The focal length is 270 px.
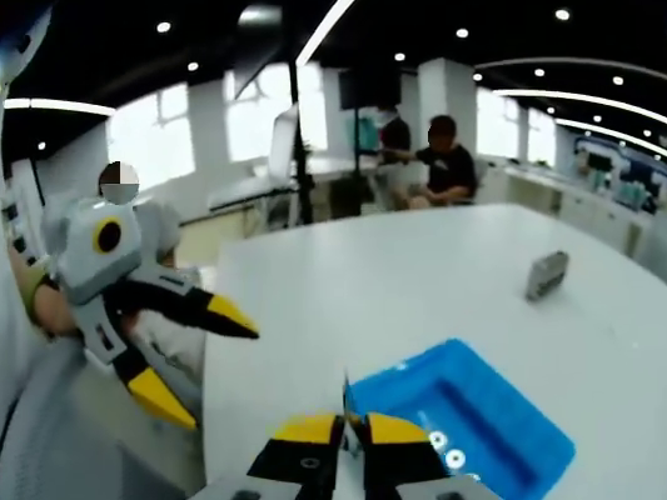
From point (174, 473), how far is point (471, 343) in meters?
0.37

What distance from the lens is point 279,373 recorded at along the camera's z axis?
27.5 cm

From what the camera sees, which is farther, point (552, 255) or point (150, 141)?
point (150, 141)

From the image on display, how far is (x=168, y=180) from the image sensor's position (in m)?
3.50

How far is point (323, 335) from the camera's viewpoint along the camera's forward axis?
331 mm

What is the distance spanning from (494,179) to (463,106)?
1304mm

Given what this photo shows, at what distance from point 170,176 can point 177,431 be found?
430.3cm

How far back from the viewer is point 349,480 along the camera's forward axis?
6.08 inches

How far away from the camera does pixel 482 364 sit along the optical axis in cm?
19.3

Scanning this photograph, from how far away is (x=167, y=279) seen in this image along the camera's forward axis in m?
0.19

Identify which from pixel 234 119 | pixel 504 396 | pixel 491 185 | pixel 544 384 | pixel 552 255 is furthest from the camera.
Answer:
pixel 234 119

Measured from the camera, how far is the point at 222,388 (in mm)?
253

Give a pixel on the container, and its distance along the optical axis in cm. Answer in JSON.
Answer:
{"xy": [497, 426], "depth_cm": 16.6}

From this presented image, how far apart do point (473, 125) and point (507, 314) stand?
12.898ft

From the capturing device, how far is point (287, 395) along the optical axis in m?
0.24

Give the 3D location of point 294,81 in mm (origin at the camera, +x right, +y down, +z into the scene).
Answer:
(-138, -577, 766)

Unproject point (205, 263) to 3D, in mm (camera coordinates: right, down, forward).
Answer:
(-1256, 99, 2399)

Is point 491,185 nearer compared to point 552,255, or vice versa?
point 552,255

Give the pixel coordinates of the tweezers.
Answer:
(346, 395)
